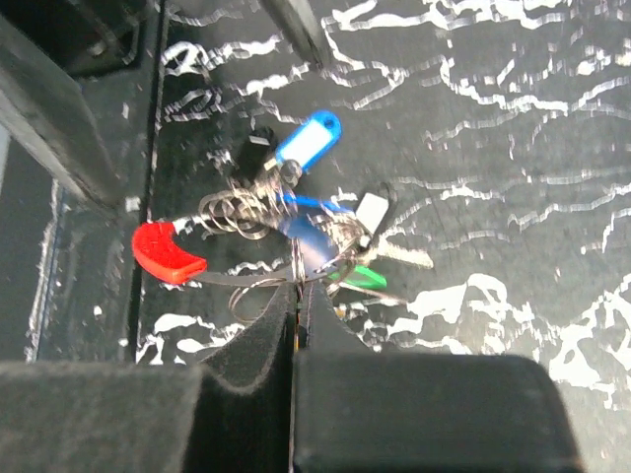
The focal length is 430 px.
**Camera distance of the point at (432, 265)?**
Somewhere near 235 millimetres.

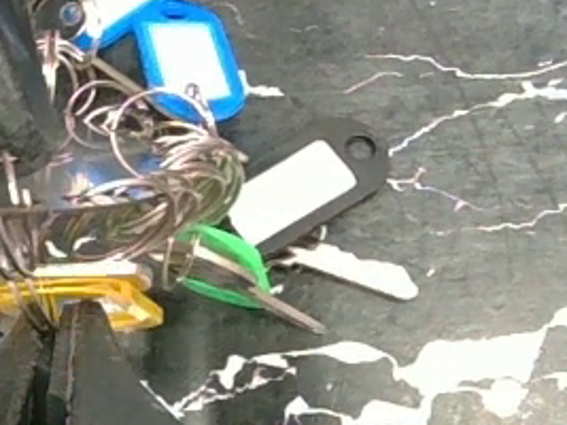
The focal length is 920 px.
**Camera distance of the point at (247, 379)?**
Somewhere near 215 millimetres.

